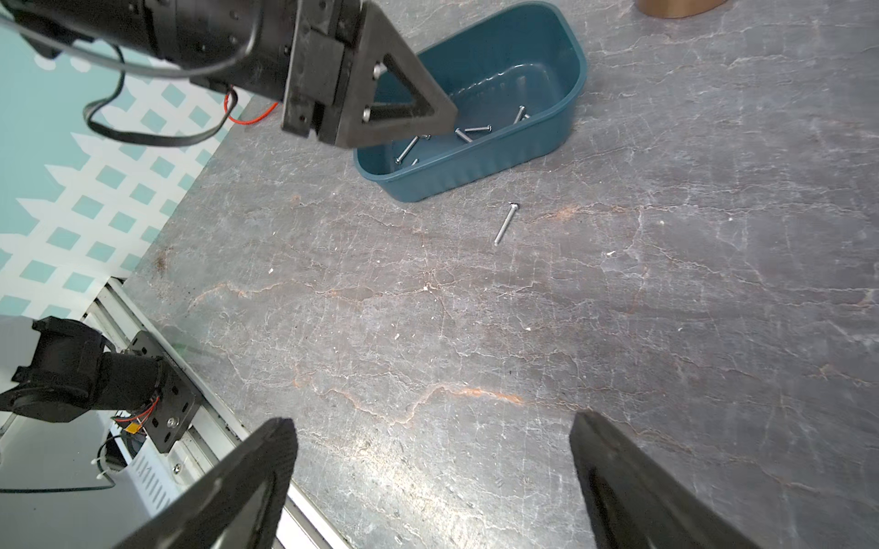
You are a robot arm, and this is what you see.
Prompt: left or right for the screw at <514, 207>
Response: I'd say right.

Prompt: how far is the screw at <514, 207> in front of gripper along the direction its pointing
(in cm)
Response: 24.7cm forward.

